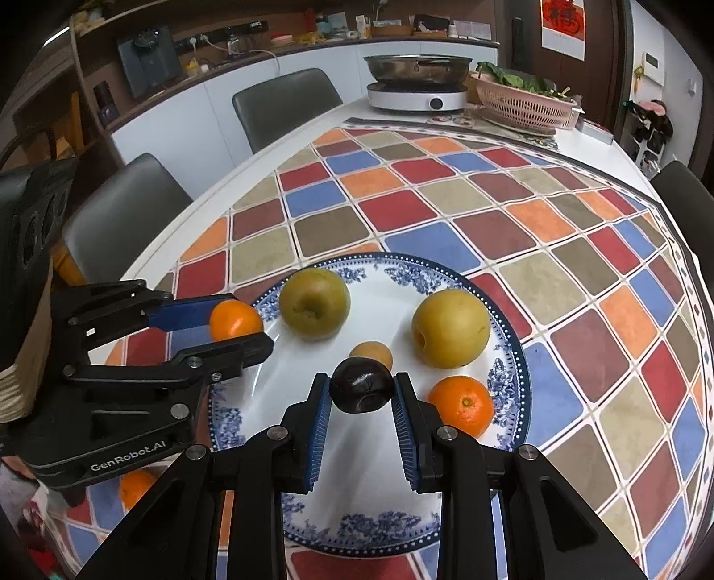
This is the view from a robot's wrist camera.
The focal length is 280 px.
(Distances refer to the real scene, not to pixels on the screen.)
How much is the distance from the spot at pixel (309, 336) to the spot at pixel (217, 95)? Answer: Around 42.3 in
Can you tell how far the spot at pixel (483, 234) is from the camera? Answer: Around 9.8 in
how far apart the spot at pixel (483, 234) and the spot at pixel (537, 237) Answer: Around 2.5 in
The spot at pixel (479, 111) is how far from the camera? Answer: Around 20.0 in
